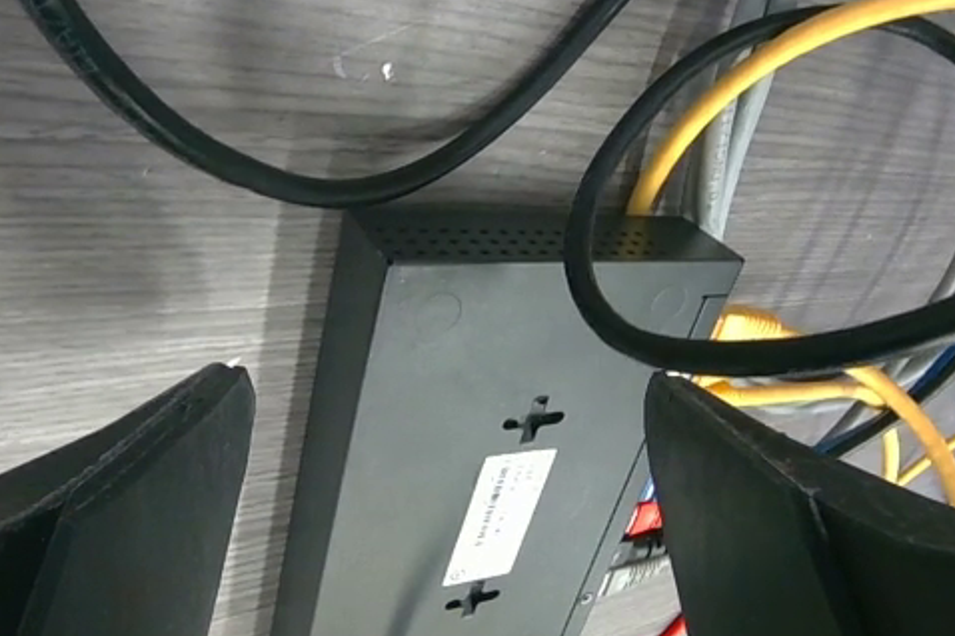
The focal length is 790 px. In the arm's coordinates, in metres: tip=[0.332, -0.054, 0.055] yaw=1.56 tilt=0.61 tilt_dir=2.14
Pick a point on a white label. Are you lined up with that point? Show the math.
White label: at (512, 481)
Where the gripper would land if it went straight down: (403, 335)
Error right in the picture ≈ 0.029 m
Error up in the picture ≈ -0.055 m
Picture right, in the arm's axes = (cos(yaw), sin(yaw)) = (cos(1.56), sin(1.56)) = (0.011, 1.000)
Picture up, in the arm's axes = (-sin(yaw), cos(yaw)) = (-1.000, 0.011)
Move = error right × picture right + error up × picture up = 0.029 × (0.011, 1.000) + (-0.055) × (-1.000, 0.011) = (0.055, 0.028) m
New position = tip + move = (0.332, -0.054) + (0.055, 0.028) = (0.387, -0.026) m
Length of the move = √(0.055² + 0.028²) = 0.062 m
Lined up (within 0.02 m)? 0.062 ≥ 0.02, so no
